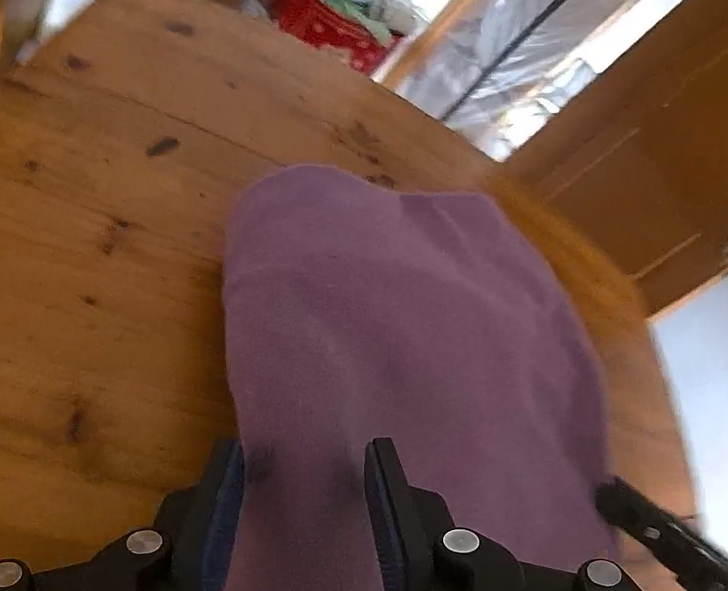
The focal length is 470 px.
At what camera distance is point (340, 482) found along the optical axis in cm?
13.0

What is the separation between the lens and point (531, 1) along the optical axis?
1.44m

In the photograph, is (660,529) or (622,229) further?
(622,229)

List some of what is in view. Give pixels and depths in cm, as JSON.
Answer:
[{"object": "round wooden table", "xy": [21, 292], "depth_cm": 14.7}, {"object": "red bag", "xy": [321, 23], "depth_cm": 98.7}, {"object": "purple fleece garment", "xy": [390, 354], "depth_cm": 18.0}]

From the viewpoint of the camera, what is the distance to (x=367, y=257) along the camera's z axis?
20.3 centimetres

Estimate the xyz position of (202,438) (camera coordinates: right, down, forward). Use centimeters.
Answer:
(-6.1, 5.4, 16.7)

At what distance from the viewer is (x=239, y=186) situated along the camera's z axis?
0.25 metres

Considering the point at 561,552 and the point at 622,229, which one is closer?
the point at 561,552

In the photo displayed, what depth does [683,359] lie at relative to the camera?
135.3cm

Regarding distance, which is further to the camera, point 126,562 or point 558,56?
point 558,56

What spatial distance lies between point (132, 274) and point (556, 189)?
183.0 cm

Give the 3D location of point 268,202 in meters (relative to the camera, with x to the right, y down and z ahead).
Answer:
(-0.043, -0.043, 0.209)

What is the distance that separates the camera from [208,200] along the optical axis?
0.764 ft

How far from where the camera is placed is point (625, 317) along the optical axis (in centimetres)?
58.9

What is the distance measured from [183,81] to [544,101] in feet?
6.51

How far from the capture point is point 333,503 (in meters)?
0.12

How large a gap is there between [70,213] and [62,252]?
22 millimetres

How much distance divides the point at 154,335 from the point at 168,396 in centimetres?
2.6
